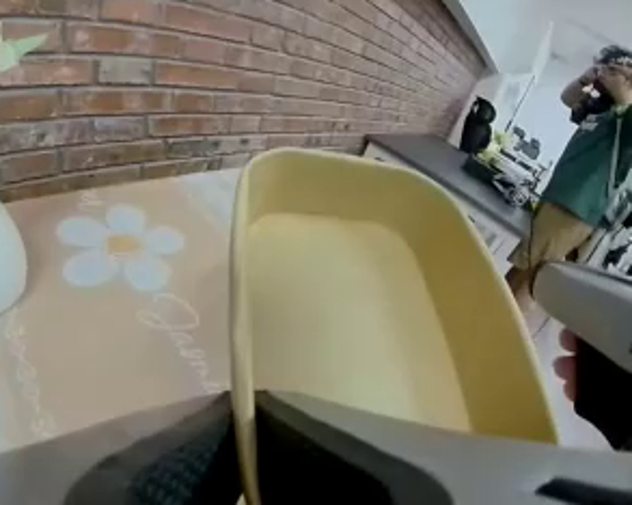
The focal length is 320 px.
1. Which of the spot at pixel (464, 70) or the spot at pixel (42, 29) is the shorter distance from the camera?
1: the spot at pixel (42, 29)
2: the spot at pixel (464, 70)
1
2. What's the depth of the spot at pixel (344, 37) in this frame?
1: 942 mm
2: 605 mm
1
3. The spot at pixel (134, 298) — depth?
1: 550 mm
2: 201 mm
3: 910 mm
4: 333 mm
4
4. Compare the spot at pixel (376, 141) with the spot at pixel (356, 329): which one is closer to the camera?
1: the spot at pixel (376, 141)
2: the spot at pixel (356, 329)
2
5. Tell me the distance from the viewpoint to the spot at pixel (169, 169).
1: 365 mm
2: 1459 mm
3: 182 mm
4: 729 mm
4
